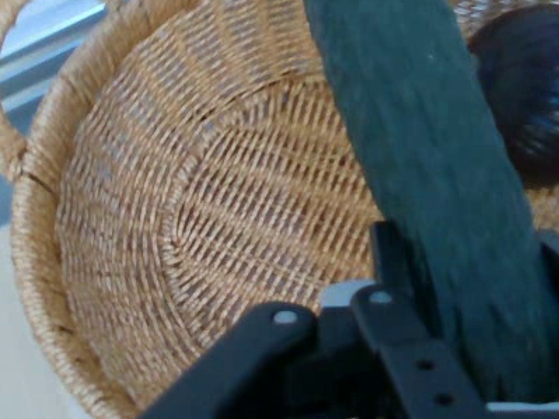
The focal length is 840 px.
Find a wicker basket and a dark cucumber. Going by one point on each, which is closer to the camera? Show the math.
Wicker basket: at (147, 166), depth ≈ 42.4 cm
Dark cucumber: at (399, 67), depth ≈ 17.3 cm
Depths: 17.3 < 42.4
Closer: dark cucumber
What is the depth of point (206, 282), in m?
0.40
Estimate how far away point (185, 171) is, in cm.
42.6
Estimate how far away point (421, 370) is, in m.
0.11
